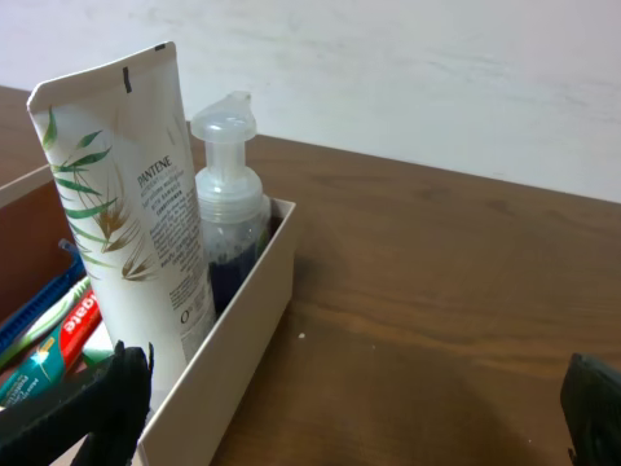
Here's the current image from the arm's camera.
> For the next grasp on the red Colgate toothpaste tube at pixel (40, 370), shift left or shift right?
left
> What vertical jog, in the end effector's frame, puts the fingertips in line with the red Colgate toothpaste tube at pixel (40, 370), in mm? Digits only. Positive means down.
112
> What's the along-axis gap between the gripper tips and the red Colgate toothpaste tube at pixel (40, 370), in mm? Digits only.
123
